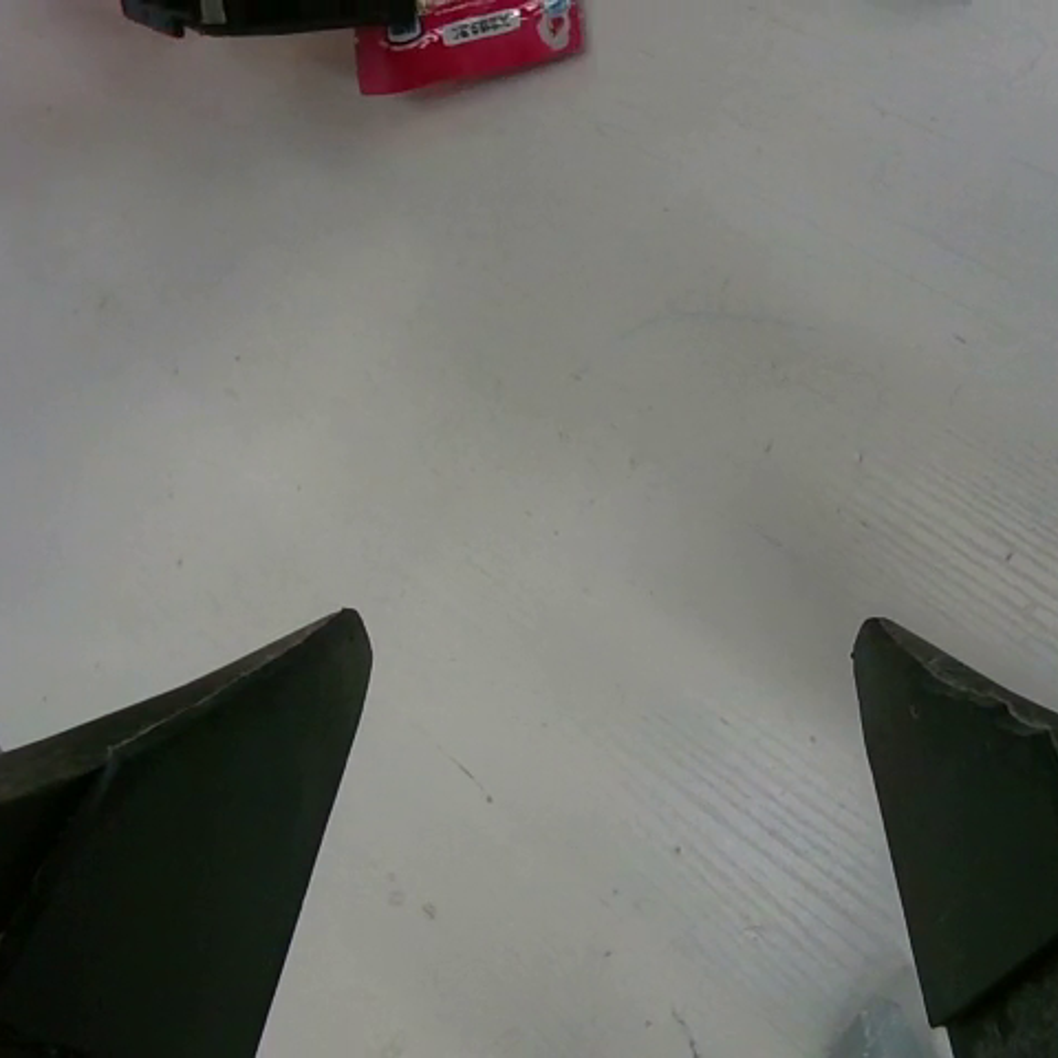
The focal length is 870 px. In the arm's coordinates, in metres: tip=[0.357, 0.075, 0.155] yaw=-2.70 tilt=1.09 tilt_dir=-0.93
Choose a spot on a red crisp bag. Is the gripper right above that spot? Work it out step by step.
Red crisp bag: at (461, 38)
Spot straight below the gripper: (779, 661)
Error right in the image ≈ -0.113 m
Error up in the image ≈ 0.236 m
Image right, in the arm's axes = (cos(yaw), sin(yaw)) = (cos(-2.70), sin(-2.70)) = (-0.904, -0.427)
Image up, in the arm's axes = (-sin(yaw), cos(yaw)) = (0.427, -0.904)
Move = error right × image right + error up × image up = -0.113 × (-0.904, -0.427) + 0.236 × (0.427, -0.904) = (0.203, -0.165) m
New position = tip + move = (0.357, 0.075) + (0.203, -0.165) = (0.560, -0.090) m
Length of the move = √(0.203² + (-0.165)²) = 0.262 m
Lined up (within 0.02 m)? 0.262 ≥ 0.02, so no
